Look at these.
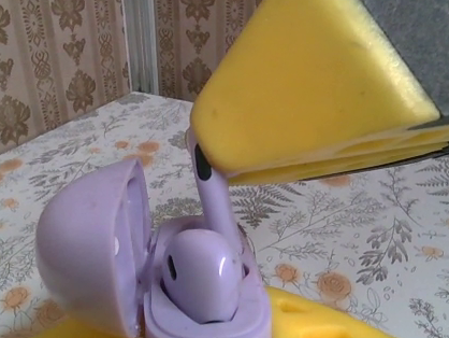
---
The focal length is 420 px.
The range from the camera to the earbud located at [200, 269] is 6.2 centimeters.
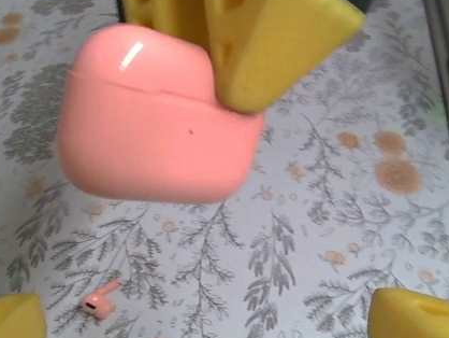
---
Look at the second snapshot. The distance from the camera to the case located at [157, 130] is 10.2 centimeters.
